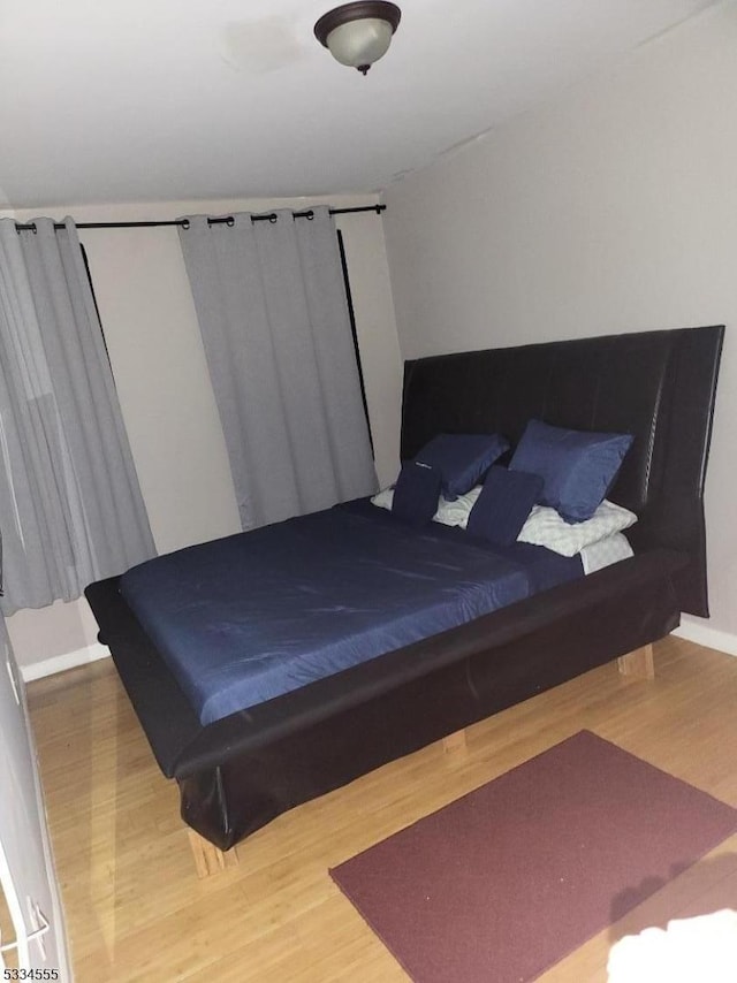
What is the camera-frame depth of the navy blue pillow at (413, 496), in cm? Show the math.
Opposite edges: (413, 459), (413, 523)
Real size across the line of sight: about 31.8 cm
Size in pixels = 523 - 459 = 64 px
Focal length: about 720 px
Depth = focal length * real size / size in pixels = 720 * 31.8 / 64 = 357.8 cm
